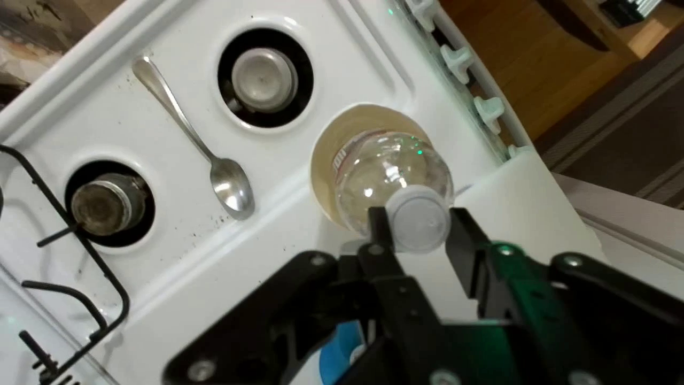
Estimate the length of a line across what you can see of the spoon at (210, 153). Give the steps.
Actual span ≈ 19.9 cm
Edges: (144, 56), (251, 214)
Span in pixels = √((251 − 144)² + (214 − 56)²) = 191 px
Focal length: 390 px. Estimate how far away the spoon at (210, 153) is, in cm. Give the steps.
Depth = focal length × actual span ÷ span in pixels = 390 × 19.9 ÷ 191 = 40.6 cm
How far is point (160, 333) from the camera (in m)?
0.454
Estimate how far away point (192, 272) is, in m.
0.445
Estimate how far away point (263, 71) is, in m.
0.399
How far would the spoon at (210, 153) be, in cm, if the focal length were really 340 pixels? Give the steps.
Depth = focal length × actual span ÷ span in pixels = 340 × 19.9 ÷ 191 = 35.4 cm
